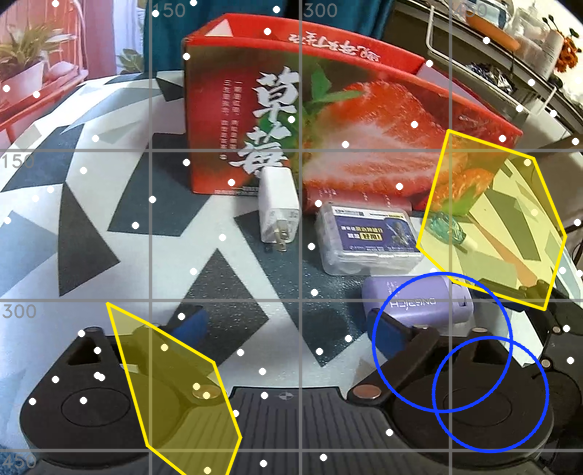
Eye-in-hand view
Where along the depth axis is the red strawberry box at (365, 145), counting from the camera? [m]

0.192 m

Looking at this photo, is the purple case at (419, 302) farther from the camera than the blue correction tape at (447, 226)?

No

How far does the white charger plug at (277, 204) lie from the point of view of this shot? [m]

0.176 m

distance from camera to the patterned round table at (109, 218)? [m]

0.187 m

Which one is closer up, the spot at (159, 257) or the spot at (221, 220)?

The spot at (159, 257)

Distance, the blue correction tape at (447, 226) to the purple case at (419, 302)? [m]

0.111 m

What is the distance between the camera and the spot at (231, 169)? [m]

0.201 m

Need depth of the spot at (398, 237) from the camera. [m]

0.193 m

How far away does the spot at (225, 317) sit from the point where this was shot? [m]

0.161 m

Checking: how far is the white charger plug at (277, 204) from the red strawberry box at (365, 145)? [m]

0.083 m

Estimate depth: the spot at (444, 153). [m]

0.199 m

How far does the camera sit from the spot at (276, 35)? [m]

0.280 m

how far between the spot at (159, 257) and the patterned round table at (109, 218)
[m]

0.063 m

